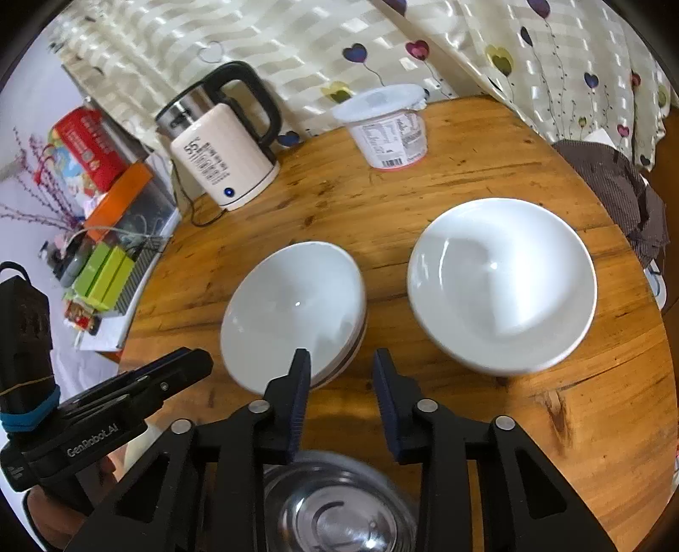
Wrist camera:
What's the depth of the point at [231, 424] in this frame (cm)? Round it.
Close to 7cm.

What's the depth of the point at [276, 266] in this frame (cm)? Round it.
Close to 20cm.

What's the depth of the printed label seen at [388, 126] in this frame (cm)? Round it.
Close to 24cm.

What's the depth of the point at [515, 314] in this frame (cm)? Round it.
Close to 14cm.

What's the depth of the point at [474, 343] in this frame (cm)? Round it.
Close to 12cm.

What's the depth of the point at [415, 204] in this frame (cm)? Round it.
Close to 25cm.

